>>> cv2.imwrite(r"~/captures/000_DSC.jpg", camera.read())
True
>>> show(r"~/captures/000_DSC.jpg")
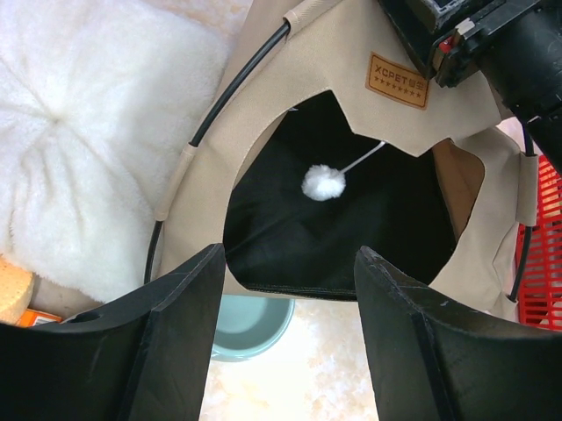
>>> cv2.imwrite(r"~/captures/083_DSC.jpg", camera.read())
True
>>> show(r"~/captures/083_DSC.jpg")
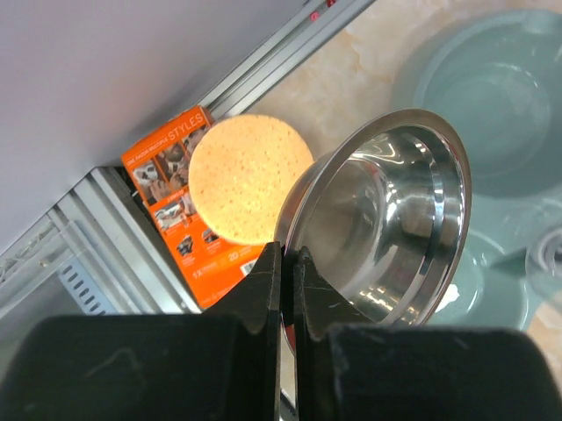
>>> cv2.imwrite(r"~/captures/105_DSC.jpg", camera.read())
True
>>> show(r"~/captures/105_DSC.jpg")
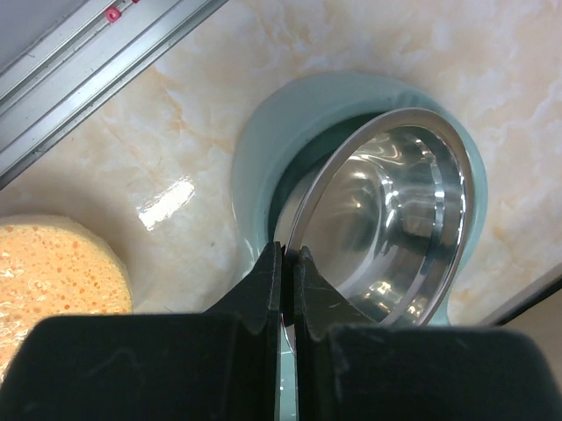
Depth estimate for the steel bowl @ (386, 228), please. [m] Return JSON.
{"answer_m": 0.200}

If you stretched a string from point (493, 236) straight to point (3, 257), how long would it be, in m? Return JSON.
{"answer_m": 0.319}

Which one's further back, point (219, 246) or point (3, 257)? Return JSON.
{"answer": "point (219, 246)"}

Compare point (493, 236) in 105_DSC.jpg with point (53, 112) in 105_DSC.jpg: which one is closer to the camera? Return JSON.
{"answer": "point (53, 112) in 105_DSC.jpg"}

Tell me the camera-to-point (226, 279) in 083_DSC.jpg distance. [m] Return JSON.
{"answer_m": 0.333}

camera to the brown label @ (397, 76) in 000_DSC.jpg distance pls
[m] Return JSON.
{"answer_m": 0.281}

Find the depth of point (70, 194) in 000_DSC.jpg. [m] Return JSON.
{"answer_m": 0.316}

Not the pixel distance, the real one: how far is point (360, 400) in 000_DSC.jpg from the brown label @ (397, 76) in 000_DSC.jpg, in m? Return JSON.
{"answer_m": 0.424}

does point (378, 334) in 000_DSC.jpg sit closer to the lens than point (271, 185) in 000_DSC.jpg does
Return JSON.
{"answer": true}

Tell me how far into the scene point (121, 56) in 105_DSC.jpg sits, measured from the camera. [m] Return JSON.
{"answer_m": 0.200}

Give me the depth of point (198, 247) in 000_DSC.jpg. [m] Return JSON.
{"answer_m": 0.299}

